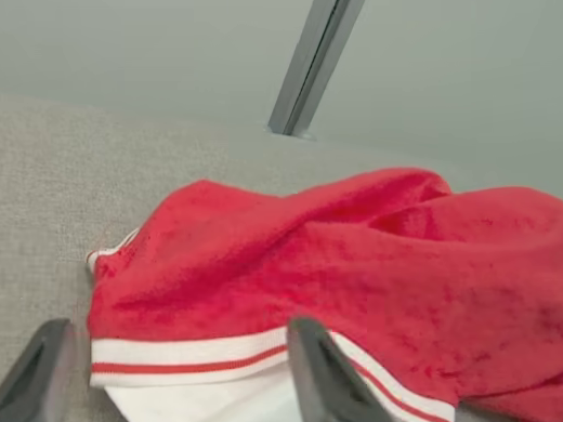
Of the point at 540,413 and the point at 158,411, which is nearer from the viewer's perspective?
the point at 158,411

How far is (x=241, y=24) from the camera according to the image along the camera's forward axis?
25.44 inches

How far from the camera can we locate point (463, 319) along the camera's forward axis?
23.0 cm

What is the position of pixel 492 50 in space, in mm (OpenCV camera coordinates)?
(273, -211, 775)

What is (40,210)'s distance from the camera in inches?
10.02

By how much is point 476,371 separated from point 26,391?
19.8 centimetres

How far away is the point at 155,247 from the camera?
8.46 inches

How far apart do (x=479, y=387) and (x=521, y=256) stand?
0.059 meters

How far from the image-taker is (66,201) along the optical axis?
10.52 inches

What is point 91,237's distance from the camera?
250 millimetres

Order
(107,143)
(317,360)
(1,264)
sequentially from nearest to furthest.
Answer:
(317,360)
(1,264)
(107,143)

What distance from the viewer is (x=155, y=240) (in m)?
0.218

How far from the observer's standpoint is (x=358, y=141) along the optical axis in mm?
810

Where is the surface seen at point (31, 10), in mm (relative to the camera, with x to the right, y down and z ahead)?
(-271, -220, 560)

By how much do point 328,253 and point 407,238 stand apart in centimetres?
3.5

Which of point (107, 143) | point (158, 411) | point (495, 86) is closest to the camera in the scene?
point (158, 411)

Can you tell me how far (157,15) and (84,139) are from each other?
0.328 m

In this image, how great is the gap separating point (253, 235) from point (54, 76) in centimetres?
50.3

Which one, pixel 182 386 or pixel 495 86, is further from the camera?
pixel 495 86

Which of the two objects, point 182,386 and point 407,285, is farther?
point 407,285

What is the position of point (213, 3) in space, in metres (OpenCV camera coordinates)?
(-0.079, -0.235, 0.621)

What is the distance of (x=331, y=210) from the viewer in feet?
0.800

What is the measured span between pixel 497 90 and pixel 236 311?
2.362 feet
